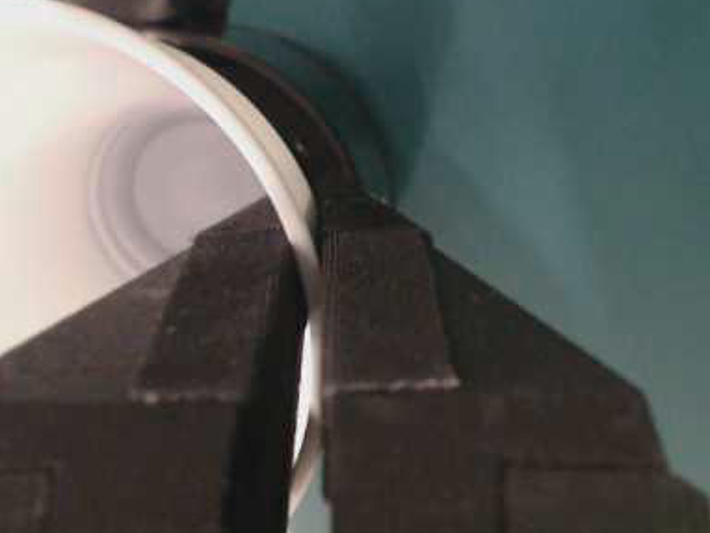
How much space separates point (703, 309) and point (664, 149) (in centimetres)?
3.6

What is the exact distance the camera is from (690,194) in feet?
0.839

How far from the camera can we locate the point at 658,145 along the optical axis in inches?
10.01

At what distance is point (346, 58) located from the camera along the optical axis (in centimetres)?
25.9

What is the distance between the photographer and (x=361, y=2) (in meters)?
0.256

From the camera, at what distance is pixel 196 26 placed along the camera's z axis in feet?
0.696

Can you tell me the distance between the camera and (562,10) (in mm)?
251

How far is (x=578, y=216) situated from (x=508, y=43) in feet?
0.132

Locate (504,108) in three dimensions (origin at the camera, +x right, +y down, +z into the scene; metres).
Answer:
(0.032, -0.034, 0.257)

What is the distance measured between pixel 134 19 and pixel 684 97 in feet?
0.385

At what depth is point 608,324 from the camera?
26.4 centimetres

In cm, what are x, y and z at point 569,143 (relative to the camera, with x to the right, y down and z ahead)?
(4.6, -2.6, 25.6)

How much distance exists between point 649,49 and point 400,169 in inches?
2.30

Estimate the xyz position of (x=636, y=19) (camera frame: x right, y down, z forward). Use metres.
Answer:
(0.059, -0.051, 0.249)

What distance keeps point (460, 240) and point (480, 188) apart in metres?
0.012

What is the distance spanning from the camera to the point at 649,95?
25.2 centimetres

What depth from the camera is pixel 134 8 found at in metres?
0.201

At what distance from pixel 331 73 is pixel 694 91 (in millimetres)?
76
